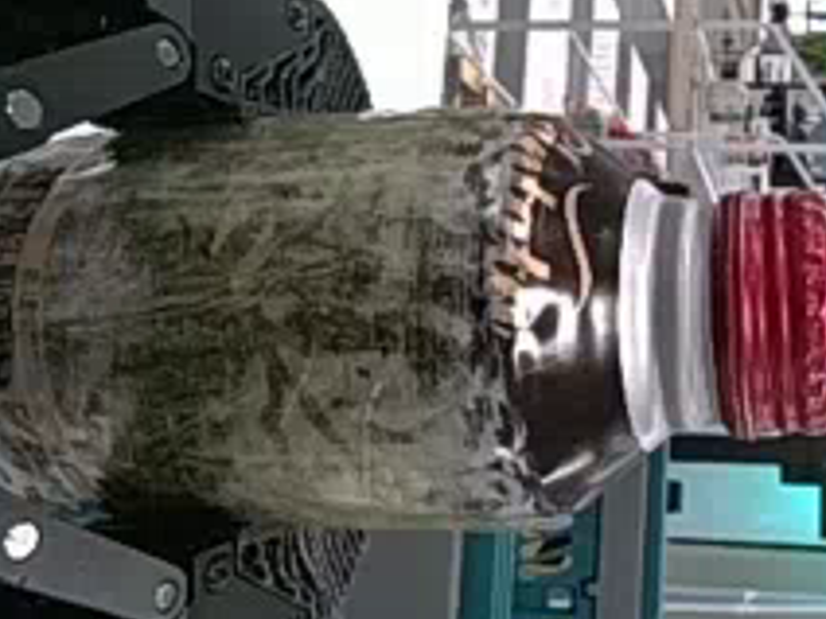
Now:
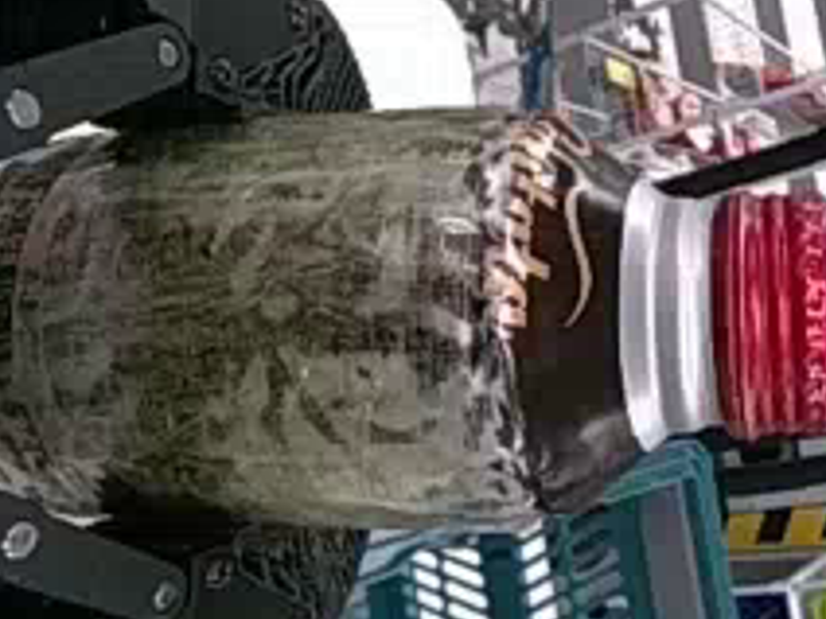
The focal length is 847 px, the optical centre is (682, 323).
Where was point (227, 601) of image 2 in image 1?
on the gripper
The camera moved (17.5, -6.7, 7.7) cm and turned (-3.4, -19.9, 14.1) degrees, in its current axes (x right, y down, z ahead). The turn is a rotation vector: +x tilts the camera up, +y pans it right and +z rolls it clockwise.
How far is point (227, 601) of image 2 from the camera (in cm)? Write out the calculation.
Same point in image 1: it moves with the camera, so can't triangulate
Estimated depth ≈ 13.2 cm
